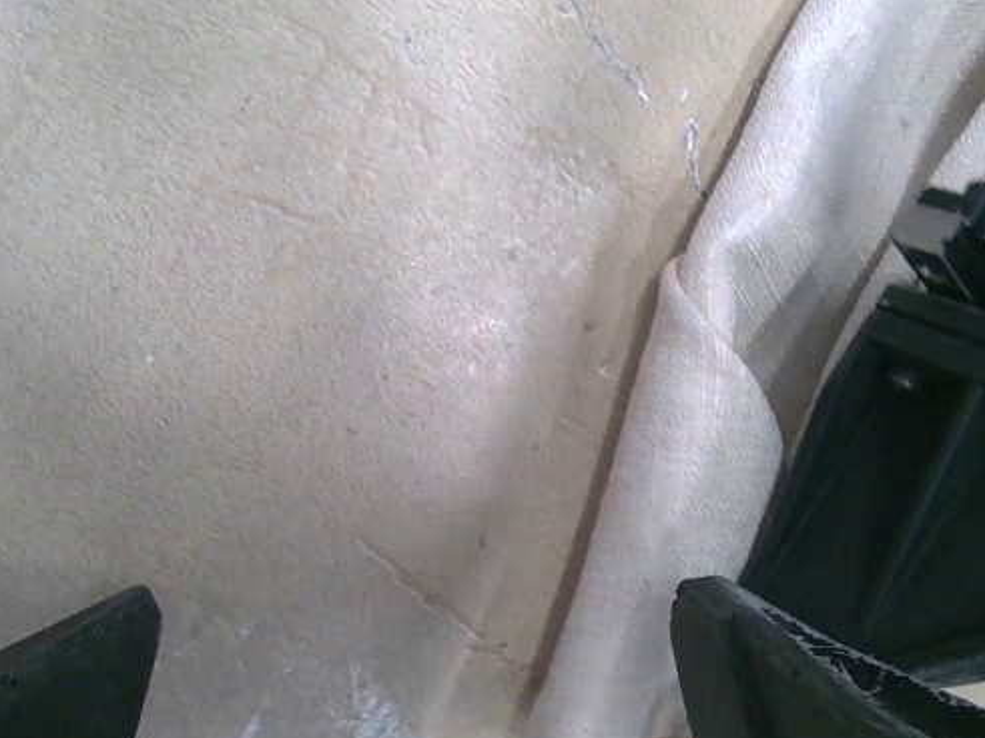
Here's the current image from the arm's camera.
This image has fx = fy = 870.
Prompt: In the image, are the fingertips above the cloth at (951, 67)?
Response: No.

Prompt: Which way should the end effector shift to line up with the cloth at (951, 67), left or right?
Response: Going by the photo, right.

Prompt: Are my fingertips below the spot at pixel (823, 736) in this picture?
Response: No.

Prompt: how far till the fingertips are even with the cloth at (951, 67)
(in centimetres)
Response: 11.4 centimeters or so.

